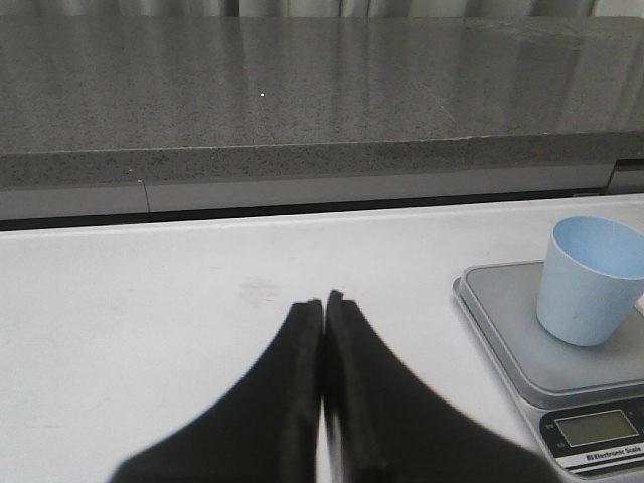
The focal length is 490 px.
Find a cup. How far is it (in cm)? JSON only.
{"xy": [591, 287], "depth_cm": 34.7}
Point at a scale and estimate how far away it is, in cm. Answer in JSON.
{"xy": [578, 396], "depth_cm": 36.2}
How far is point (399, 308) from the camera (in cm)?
47.7
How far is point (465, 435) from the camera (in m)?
0.065
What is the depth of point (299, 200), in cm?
60.8
